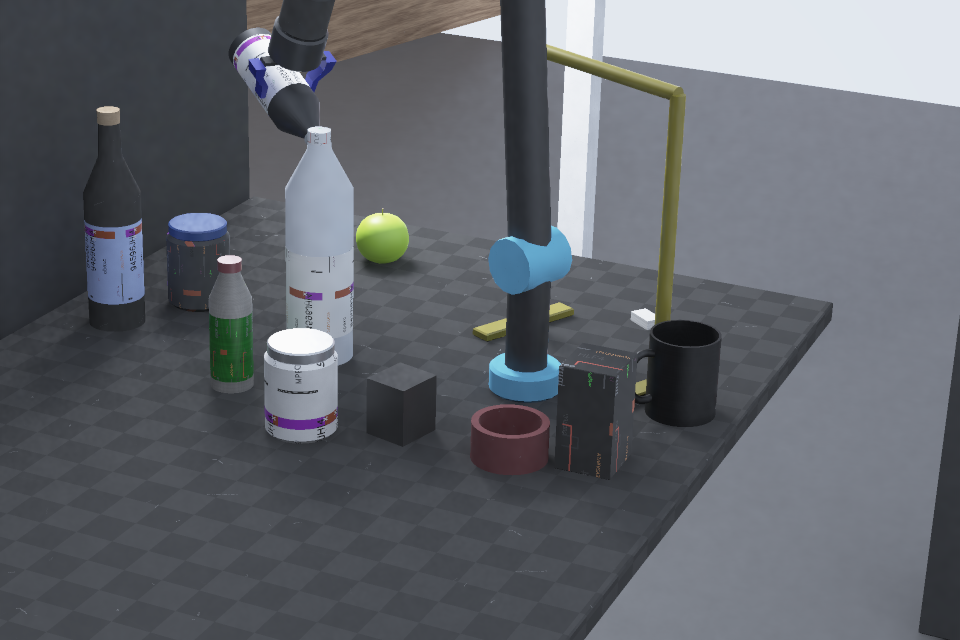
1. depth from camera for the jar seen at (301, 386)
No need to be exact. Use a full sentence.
The jar seen at (301, 386) lies at roughly 8 feet from the camera.
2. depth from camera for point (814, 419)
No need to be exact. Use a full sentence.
Point (814, 419) lies at roughly 15 feet from the camera.
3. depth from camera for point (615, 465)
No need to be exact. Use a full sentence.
Point (615, 465) lies at roughly 8 feet from the camera.
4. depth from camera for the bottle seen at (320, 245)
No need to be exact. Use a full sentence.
The bottle seen at (320, 245) lies at roughly 8 feet from the camera.
